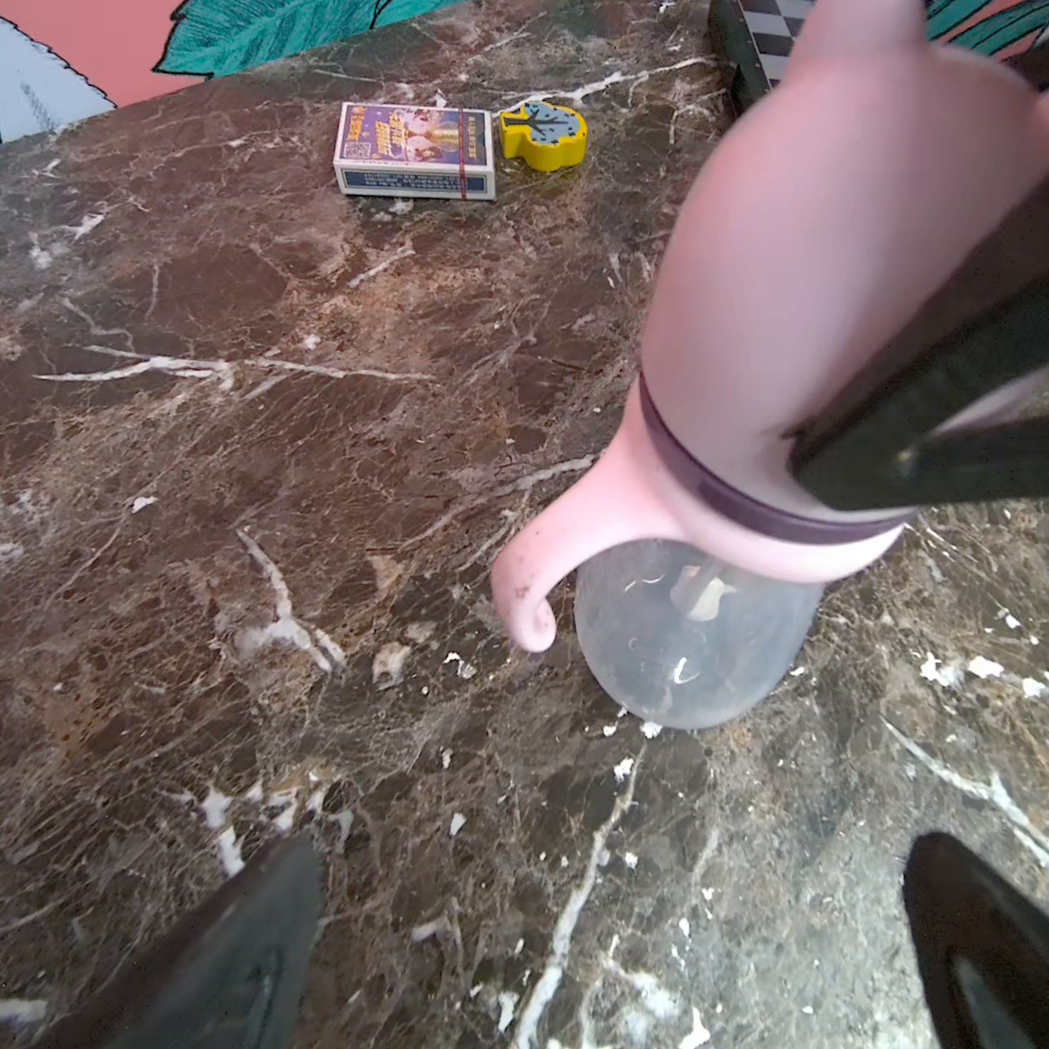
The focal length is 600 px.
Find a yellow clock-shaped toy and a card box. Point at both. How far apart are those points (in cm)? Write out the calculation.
Yellow clock-shaped toy: at (544, 138), depth: about 37.7 cm
Card box: at (414, 150), depth: about 34.7 cm
Offset across the image: about 7.6 cm
Depth offset = 37.7 - 34.7 = 3.0 cm
Distance = sqrt(offset across the image^2 + depth offset^2) = sqrt(7.6^2 + 3.0^2) = 8.2 cm
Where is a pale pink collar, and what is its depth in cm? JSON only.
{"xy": [781, 548], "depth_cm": 11.0}
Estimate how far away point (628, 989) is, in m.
0.186
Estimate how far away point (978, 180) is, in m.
0.077
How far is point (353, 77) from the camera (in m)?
0.410
